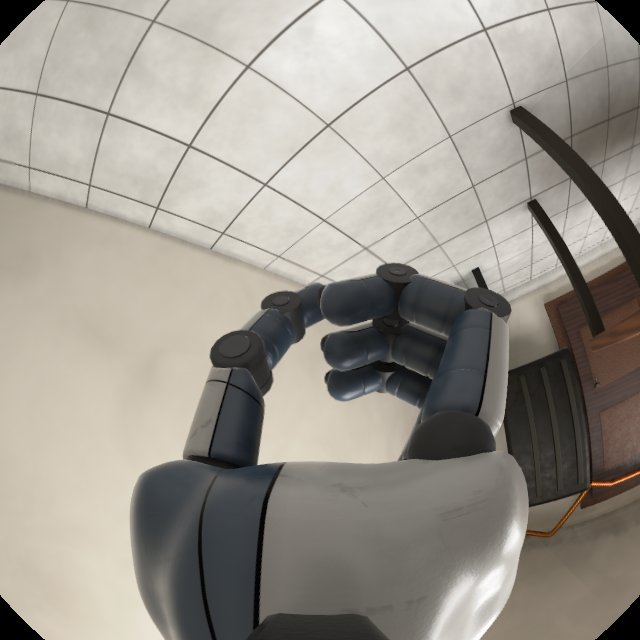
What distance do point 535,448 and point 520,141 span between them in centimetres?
192.9

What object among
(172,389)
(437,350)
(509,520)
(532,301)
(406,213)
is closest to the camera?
(509,520)

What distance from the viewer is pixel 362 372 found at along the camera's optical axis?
0.368ft

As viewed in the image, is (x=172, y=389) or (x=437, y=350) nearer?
(x=437, y=350)

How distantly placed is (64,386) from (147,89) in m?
0.848

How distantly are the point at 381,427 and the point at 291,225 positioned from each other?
4.169 feet

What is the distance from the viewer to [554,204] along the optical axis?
2.915ft

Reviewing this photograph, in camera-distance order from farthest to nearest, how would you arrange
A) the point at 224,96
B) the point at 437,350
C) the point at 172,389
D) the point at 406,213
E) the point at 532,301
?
the point at 532,301 > the point at 406,213 > the point at 172,389 > the point at 224,96 > the point at 437,350

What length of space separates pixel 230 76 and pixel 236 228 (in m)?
0.609

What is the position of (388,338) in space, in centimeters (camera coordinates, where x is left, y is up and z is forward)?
(-2.7, -0.7, 9.8)

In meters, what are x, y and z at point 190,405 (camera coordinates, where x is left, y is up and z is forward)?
(0.430, -0.284, 0.738)

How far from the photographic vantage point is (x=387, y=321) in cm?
10.2

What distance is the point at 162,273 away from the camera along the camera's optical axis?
0.823m

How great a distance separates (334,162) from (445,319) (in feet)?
2.762

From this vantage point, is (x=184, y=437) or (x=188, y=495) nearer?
(x=188, y=495)

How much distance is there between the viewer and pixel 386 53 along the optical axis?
38.2cm

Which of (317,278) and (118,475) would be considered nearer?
(118,475)

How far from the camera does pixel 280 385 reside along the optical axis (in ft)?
3.452

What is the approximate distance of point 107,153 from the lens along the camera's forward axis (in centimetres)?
47.7

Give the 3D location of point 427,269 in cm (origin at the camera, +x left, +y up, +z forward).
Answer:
(-66.1, 31.0, 144.9)

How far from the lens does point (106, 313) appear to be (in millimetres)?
617

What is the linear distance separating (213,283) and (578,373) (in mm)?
2660

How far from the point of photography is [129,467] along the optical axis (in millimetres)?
504
